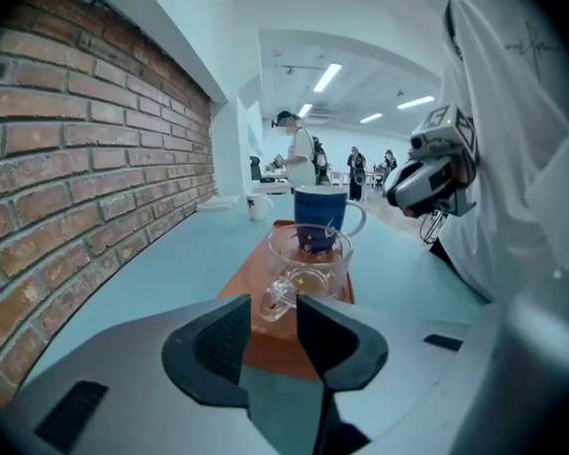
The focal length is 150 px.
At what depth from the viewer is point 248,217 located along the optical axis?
0.585 m

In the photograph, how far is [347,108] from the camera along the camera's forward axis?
385.6 cm

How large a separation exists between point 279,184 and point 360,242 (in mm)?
1314

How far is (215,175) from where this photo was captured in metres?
0.935

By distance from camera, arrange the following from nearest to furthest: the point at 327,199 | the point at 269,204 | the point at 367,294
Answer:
the point at 327,199, the point at 367,294, the point at 269,204

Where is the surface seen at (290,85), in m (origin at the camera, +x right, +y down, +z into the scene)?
(0.213, -3.352, 2.748)

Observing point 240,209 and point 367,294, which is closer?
point 367,294

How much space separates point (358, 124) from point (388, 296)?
5.996 metres

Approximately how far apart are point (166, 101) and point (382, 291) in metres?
0.860

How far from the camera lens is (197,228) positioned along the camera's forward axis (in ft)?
1.564

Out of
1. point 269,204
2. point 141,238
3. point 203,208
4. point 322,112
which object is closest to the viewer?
point 141,238

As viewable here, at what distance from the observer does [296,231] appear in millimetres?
214

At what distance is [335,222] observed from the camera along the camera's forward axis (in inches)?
7.52

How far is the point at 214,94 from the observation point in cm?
63.2

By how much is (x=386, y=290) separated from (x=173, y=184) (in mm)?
722

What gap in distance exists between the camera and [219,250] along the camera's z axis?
0.355 m

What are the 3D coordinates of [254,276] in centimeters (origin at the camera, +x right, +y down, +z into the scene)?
(-3.5, 5.9, 17.0)

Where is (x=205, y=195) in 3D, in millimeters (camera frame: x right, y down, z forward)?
(-453, -187, 783)

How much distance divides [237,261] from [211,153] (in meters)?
0.864

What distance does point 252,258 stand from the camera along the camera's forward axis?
0.673ft

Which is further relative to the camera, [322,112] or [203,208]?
[322,112]

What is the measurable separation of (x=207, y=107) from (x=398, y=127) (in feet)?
20.819

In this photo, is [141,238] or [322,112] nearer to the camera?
[141,238]
